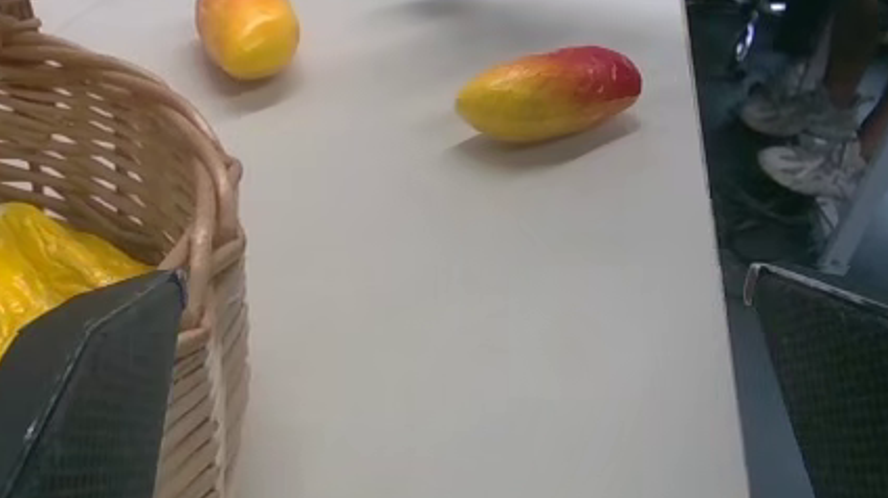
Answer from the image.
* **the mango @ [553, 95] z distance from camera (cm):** 42.3
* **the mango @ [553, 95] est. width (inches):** 1.7
